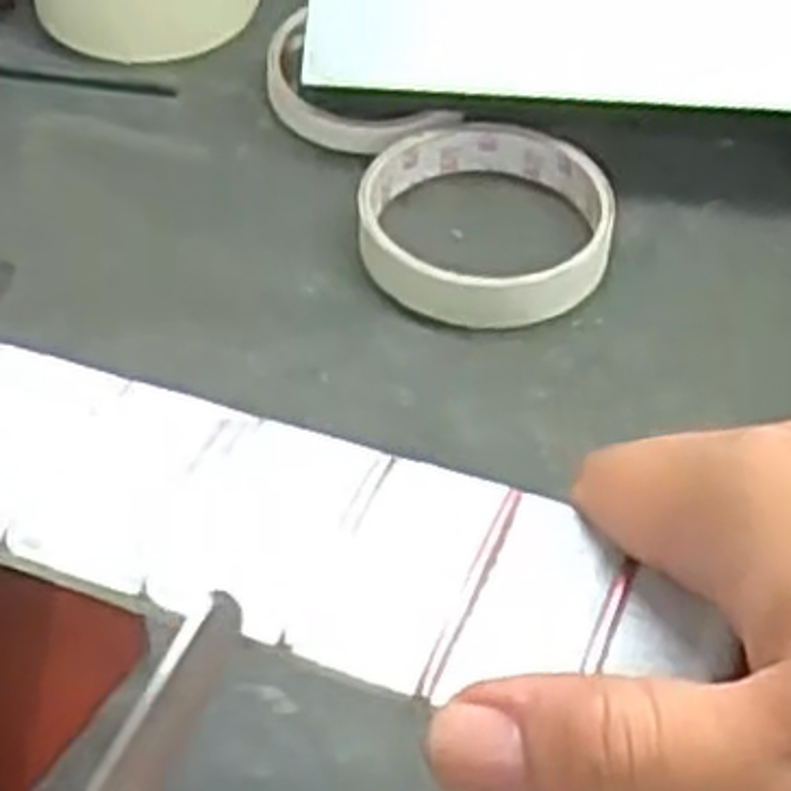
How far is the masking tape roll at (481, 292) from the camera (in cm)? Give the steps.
Edges: (358, 226), (615, 226)
Actual span ≈ 8.6 cm
Span in the image = 615 - 358 = 257 px
Focal length ≈ 1450 px
Depth = focal length × actual span / span in the image = 1450 × 8.6 / 257 = 48.5 cm
